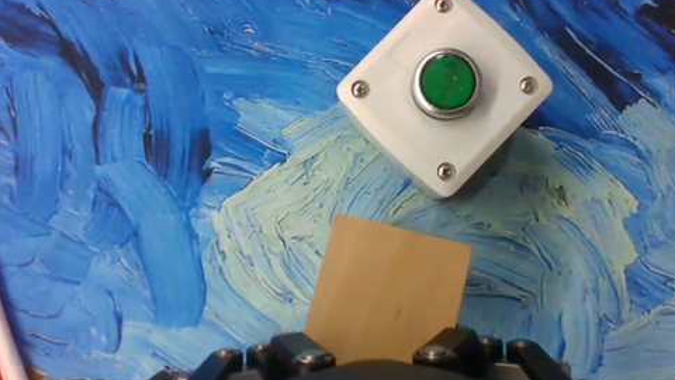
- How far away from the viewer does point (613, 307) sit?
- 33.1 cm.
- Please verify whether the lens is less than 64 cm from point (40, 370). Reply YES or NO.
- YES.
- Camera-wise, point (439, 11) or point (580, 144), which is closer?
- Point (439, 11).
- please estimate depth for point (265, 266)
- 34.6 cm.
